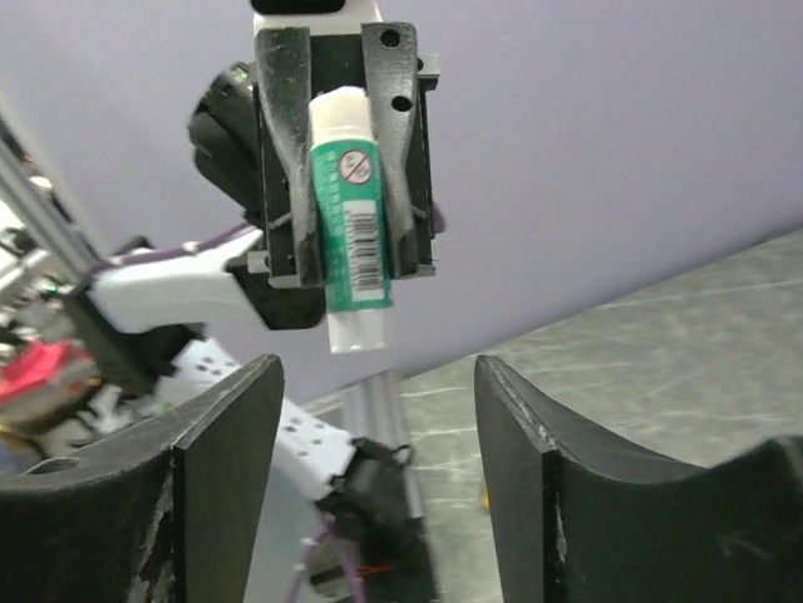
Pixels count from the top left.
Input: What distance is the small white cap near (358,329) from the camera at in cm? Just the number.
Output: 15.0
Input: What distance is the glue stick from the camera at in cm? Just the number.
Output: 15.2
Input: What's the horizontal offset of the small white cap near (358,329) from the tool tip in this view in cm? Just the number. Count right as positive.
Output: -0.6
